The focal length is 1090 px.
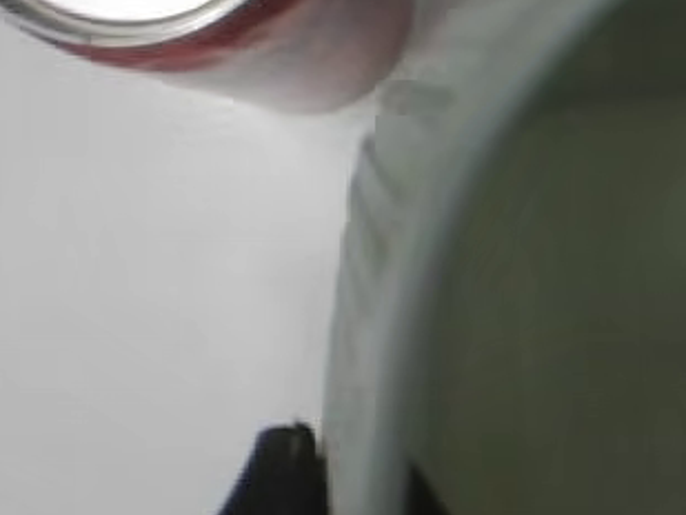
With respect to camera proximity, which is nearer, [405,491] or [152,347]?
[405,491]

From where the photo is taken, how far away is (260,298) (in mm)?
286

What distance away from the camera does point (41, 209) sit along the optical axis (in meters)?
0.293

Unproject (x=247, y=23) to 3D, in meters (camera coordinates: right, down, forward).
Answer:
(-0.013, -0.032, 0.147)

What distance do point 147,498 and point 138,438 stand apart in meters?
0.016

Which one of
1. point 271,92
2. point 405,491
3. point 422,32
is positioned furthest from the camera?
point 422,32

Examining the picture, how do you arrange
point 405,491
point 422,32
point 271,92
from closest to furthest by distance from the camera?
point 405,491, point 271,92, point 422,32

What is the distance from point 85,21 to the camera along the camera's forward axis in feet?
0.458

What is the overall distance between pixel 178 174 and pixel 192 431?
69 mm

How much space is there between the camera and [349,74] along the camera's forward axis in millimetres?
234

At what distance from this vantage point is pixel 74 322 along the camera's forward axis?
0.294 m

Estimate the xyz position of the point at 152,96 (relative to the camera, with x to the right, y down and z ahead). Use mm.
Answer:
(-51, -43, 286)

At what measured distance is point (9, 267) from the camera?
0.295m

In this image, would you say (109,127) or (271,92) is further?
(109,127)

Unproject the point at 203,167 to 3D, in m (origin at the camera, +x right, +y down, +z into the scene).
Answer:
(-0.037, -0.024, 0.285)

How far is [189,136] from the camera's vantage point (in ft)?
0.936

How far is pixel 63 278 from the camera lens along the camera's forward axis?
0.293m

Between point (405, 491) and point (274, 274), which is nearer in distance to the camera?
point (405, 491)

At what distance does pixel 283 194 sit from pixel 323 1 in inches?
4.67

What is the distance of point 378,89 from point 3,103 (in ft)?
0.336

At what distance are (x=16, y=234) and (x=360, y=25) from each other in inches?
5.20

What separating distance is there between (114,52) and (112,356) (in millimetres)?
163

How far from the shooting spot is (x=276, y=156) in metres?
0.282
